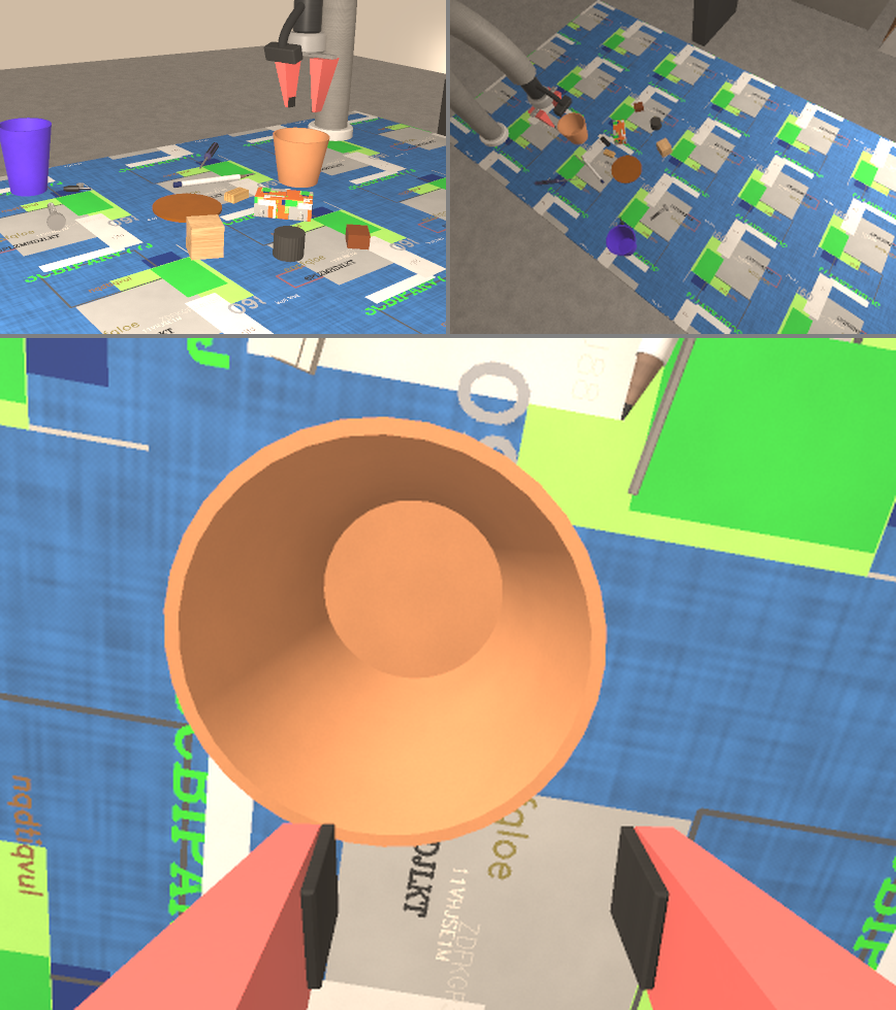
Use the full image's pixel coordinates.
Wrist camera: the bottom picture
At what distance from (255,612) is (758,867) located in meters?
0.200

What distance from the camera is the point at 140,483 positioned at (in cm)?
19.0

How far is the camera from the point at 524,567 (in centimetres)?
16.0

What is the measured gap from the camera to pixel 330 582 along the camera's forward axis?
0.636ft

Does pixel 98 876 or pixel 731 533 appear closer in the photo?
pixel 731 533

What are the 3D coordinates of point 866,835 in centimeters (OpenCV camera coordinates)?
(15.3, 5.9, 22.1)

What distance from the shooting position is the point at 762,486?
0.185 metres

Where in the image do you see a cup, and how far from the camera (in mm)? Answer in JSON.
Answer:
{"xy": [386, 631], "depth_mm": 198}

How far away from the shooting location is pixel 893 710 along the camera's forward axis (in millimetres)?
206

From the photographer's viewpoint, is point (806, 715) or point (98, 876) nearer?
point (806, 715)

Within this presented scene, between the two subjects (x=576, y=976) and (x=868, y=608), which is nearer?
(x=868, y=608)

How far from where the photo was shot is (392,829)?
0.453 feet

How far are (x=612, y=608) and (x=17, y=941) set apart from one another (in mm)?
267

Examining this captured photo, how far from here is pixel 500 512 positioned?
14.3cm

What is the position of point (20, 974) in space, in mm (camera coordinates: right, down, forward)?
(-177, 124, 250)

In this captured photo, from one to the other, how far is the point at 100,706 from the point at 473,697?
0.134 metres

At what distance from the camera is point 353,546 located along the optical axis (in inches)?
7.49

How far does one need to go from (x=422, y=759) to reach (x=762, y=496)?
0.132 meters
